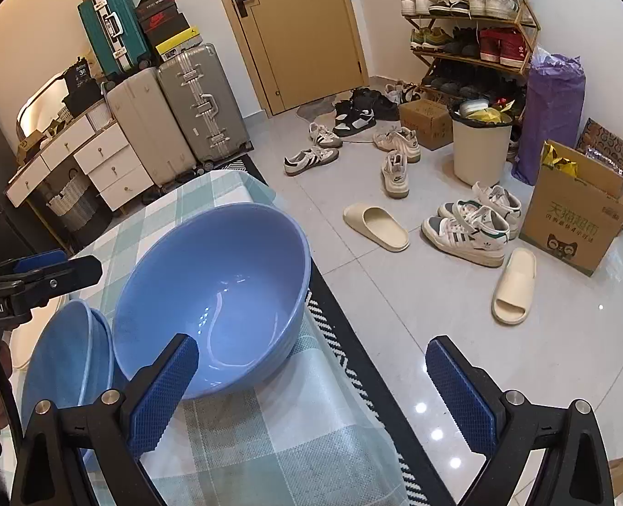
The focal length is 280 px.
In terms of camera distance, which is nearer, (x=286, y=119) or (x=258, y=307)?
(x=258, y=307)

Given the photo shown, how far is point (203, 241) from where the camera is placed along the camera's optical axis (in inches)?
10.88

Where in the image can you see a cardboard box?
(573, 214)

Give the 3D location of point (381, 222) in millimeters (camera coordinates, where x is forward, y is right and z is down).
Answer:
(988, 251, -109)

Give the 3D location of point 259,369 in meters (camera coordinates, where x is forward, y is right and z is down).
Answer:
(0.157, -0.032, 0.070)

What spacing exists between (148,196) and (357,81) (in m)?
2.054

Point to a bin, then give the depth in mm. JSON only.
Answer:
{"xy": [482, 149], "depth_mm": 892}

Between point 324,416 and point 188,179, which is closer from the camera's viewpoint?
point 324,416

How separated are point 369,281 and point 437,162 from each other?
756mm

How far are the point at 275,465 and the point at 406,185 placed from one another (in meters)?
1.073

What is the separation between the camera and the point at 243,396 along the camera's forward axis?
0.745ft

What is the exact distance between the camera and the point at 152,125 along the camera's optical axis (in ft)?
4.607

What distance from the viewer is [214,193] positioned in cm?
49.0

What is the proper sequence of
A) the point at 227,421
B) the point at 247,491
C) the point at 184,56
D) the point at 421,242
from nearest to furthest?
the point at 247,491
the point at 227,421
the point at 421,242
the point at 184,56

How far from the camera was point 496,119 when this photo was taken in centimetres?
77.7

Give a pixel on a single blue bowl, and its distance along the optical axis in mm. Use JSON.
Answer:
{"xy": [216, 305], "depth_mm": 281}

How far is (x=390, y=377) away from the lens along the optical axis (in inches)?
25.76

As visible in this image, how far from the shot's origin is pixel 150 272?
251 millimetres

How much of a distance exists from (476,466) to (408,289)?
55.7 centimetres

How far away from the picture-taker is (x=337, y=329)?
2.492 feet
